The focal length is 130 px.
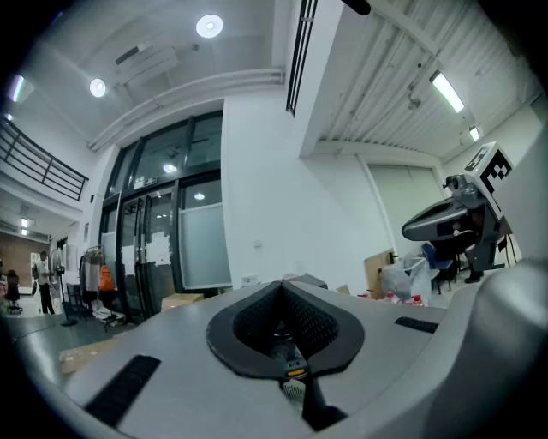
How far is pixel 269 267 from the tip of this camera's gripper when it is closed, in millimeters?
1442

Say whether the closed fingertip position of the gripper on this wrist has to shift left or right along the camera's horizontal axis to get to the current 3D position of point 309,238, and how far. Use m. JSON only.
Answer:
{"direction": "right", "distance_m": 0.399}

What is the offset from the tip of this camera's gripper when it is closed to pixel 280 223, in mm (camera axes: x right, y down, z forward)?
(38, 11, 1469)

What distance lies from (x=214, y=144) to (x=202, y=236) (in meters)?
1.785

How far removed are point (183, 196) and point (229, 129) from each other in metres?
1.376

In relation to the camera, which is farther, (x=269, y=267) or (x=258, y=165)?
(x=258, y=165)

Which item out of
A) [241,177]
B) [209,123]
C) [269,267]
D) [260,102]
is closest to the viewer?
[269,267]

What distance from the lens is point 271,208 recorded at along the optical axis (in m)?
1.609

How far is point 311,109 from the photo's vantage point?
3.585 feet

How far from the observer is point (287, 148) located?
6.030 ft

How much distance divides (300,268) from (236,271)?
74.7cm

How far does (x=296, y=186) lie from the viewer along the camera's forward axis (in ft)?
5.600

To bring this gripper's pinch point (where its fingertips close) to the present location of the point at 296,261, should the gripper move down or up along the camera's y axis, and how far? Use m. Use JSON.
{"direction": "down", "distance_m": 0.327}

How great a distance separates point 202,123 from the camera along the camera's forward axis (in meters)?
2.361

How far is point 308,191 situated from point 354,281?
1.367m

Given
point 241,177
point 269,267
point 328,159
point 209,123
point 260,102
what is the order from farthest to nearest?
point 209,123, point 260,102, point 328,159, point 241,177, point 269,267

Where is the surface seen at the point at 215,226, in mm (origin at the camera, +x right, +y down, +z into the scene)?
(-899, 128, 1798)

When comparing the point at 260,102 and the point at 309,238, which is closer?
the point at 309,238

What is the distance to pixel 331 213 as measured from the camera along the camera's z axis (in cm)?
166.5

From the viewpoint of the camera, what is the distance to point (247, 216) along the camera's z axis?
5.122 feet

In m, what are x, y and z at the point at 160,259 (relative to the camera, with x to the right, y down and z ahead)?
(-1.820, 0.649, 1.583)

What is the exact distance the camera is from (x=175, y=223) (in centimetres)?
169.8

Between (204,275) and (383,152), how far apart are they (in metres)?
3.840

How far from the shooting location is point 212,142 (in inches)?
87.65

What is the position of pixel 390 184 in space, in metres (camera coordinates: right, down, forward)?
(2.250, -0.662, 2.052)

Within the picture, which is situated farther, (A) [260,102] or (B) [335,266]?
(A) [260,102]

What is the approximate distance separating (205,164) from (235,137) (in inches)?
26.61
